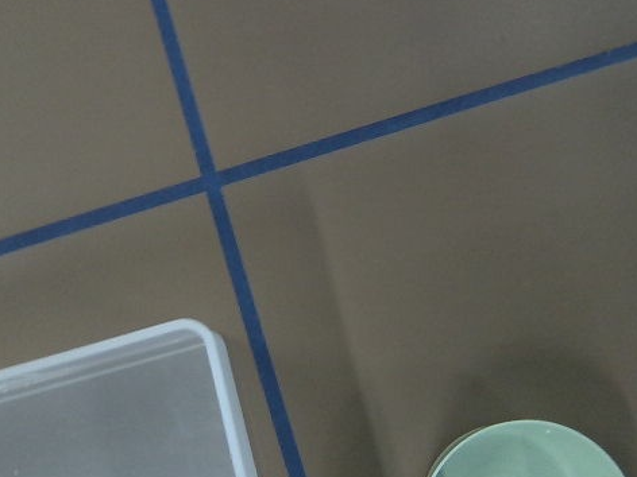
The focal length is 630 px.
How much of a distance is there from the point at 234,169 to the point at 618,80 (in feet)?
0.833

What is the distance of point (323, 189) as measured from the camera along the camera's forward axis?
396 mm

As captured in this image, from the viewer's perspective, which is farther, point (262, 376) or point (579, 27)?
point (579, 27)

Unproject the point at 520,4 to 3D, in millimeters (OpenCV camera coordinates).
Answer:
(131, -152, 411)

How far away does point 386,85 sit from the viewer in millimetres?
403

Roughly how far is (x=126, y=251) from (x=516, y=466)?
0.271m

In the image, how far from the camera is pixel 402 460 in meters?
0.384

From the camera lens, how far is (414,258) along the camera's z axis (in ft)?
1.296

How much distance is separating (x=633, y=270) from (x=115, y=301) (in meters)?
0.324

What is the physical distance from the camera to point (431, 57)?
0.406 metres

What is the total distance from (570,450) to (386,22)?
0.287 metres

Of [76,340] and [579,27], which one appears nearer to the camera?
[76,340]

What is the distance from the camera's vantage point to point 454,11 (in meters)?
0.409

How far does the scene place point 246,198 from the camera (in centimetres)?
39.3

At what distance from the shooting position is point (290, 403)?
38.3 cm

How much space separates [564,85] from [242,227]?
0.741 feet

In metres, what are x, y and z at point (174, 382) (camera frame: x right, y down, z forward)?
(-0.087, 0.087, 0.380)

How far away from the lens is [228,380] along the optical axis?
382 mm

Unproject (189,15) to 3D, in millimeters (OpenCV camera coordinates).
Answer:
(-83, -144, 401)

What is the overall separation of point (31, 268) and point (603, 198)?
14.22 inches

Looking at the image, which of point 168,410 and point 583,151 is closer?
point 168,410
